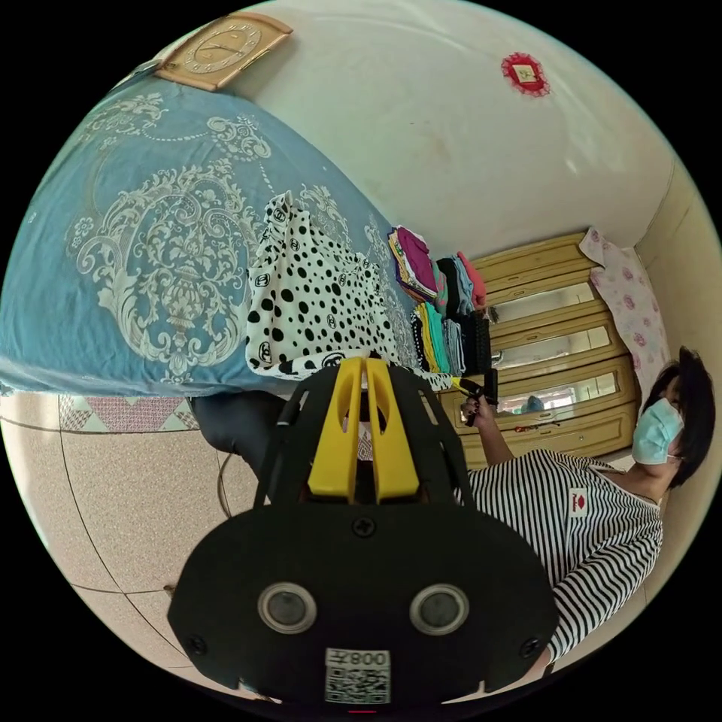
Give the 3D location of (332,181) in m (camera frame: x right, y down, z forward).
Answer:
(-0.204, -1.190, 1.037)

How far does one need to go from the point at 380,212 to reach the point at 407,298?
905 mm

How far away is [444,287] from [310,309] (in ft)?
5.752

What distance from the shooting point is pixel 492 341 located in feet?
7.669

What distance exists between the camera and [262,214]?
1.981 ft

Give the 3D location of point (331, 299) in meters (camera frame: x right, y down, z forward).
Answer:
(-0.133, -0.278, 0.835)

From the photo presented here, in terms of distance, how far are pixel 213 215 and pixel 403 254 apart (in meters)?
1.429

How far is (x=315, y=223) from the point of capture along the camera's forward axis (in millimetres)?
859

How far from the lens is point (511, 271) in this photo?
2155 millimetres

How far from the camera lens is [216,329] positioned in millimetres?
438

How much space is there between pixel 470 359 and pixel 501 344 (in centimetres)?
75.3

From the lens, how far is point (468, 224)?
1.837 metres

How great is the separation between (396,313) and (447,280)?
1.074m

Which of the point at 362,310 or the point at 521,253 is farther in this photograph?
the point at 521,253

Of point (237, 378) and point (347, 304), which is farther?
point (347, 304)

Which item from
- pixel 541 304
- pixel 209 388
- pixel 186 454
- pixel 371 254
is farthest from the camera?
pixel 541 304

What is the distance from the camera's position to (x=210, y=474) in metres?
0.954

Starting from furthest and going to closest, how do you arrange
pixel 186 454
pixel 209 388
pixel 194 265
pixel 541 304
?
pixel 541 304, pixel 186 454, pixel 209 388, pixel 194 265

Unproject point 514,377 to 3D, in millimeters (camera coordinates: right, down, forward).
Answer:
(1819, 123, 2186)

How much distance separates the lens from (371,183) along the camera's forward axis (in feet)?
4.393

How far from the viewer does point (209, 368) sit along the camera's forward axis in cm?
42.6

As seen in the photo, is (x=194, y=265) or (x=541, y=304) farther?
(x=541, y=304)

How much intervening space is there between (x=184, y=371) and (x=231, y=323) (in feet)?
0.552
